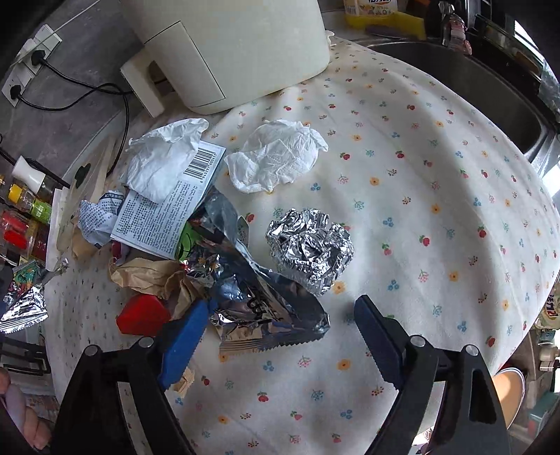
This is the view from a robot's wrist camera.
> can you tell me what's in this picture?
a black two-fingered gripper is over a flower-patterned surface with a pile of crumpled paper, foil and wrappers on it, with a cream-coloured appliance behind and a sink at the upper right.
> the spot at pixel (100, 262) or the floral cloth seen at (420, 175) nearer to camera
the floral cloth seen at (420, 175)
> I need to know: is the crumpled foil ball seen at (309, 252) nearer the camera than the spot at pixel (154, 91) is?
yes
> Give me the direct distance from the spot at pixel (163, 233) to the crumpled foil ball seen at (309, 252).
4.3 in
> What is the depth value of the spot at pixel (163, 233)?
5.6 in
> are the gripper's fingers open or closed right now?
they're open, with a clear gap between them.
